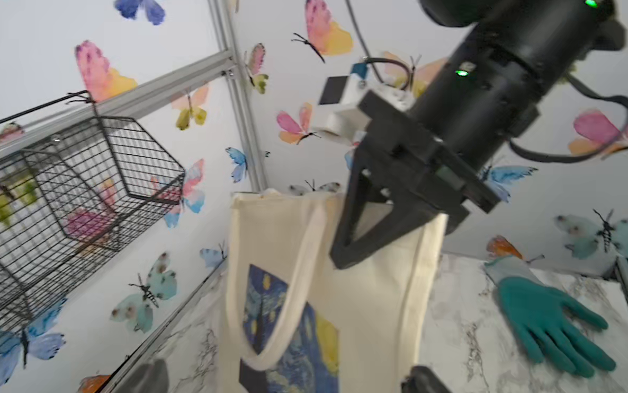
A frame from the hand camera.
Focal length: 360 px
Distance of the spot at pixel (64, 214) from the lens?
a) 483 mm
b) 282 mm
a
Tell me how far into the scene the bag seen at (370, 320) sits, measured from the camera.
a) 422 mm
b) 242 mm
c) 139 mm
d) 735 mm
b
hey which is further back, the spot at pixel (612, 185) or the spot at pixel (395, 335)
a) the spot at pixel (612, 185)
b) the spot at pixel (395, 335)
a
